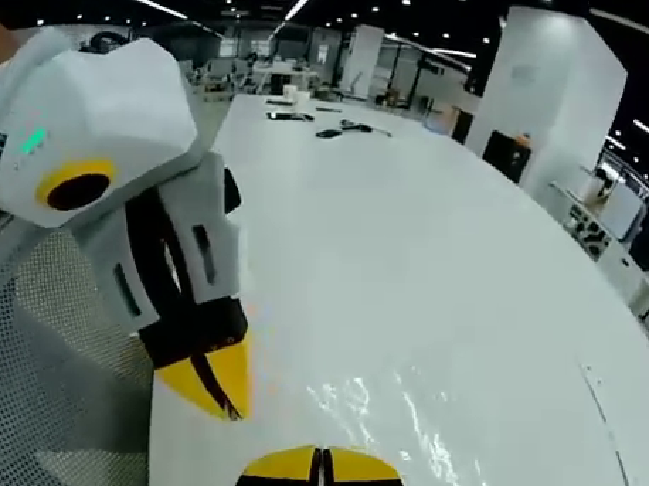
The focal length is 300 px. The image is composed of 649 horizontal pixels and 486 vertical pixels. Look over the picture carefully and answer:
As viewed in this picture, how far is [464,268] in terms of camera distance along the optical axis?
1.478 feet

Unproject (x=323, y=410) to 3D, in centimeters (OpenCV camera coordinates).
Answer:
(0.0, 13.9, 22.2)

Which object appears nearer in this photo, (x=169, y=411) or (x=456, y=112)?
(x=169, y=411)

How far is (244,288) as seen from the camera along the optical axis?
1.034ft

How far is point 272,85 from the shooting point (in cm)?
442.3

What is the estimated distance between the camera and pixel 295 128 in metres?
0.904

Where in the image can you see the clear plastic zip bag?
(410, 414)

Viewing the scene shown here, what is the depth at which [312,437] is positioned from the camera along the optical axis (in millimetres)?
199

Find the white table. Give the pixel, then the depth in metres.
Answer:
(431, 265), 0.434 metres

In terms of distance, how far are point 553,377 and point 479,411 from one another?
17.3 centimetres

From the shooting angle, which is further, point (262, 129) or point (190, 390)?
point (262, 129)

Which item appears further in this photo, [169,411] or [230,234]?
[169,411]

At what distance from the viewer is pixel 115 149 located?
2.83 inches

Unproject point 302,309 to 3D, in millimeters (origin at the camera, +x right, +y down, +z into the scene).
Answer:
(-23, 70, 309)

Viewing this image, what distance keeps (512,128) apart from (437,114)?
3498 millimetres

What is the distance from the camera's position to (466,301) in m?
0.385

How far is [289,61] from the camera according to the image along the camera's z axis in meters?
4.653

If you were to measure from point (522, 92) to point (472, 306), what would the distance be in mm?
2681

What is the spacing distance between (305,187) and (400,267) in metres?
0.237
